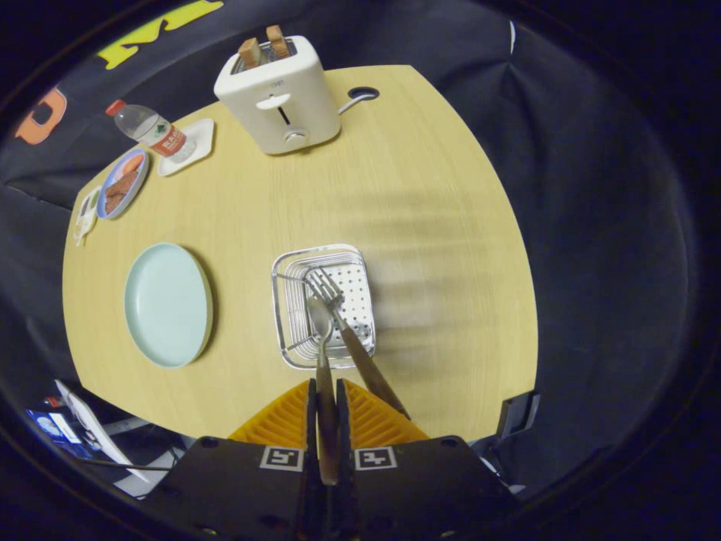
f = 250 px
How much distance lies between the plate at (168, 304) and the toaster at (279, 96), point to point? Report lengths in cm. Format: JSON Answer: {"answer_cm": 36.2}
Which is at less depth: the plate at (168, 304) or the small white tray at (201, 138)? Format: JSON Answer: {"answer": "plate"}
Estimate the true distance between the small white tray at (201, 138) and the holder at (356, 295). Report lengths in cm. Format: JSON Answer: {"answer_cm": 45.8}
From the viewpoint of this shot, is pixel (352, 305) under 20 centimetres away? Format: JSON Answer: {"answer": false}
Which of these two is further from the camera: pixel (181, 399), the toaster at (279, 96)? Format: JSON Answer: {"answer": "pixel (181, 399)"}
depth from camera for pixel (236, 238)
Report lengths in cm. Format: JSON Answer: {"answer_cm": 30.6}
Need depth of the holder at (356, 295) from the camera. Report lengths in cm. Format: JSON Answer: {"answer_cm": 28.4}
